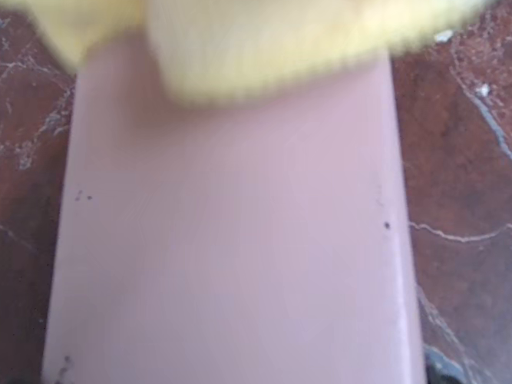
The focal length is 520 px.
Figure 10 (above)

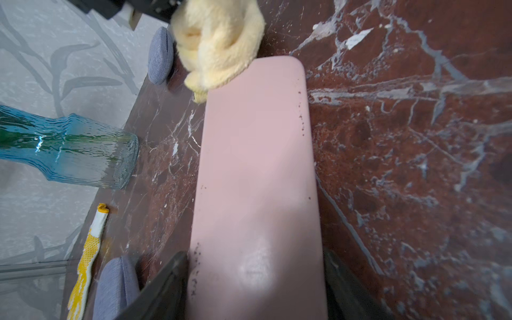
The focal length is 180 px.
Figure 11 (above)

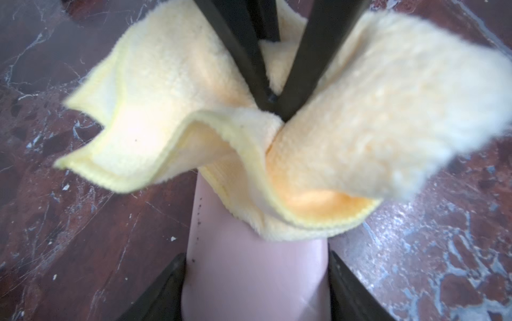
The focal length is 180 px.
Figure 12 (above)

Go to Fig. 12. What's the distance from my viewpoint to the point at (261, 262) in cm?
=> It's 7.8 centimeters away.
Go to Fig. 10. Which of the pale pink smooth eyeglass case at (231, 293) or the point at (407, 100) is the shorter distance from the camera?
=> The pale pink smooth eyeglass case at (231, 293) is closer to the camera.
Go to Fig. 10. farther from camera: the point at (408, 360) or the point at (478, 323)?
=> I'd go with the point at (478, 323).
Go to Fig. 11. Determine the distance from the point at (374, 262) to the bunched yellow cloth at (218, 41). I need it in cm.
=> It's about 15.3 centimeters.
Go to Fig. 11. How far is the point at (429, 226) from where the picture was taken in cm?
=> I'd estimate 8.1 centimeters.
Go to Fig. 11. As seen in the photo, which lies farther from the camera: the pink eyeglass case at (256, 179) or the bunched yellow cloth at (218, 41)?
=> The bunched yellow cloth sits farther back.
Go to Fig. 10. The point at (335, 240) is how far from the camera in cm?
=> 9.1 centimeters.
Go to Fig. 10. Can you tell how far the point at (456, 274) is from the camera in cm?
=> 12.5 centimeters.
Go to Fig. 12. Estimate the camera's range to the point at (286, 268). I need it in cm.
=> 7.8 centimeters, roughly.
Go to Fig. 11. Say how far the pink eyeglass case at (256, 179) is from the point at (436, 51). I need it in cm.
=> Best guess: 11.5 centimeters.
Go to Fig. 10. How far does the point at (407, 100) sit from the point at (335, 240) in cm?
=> The distance is about 6.0 centimeters.
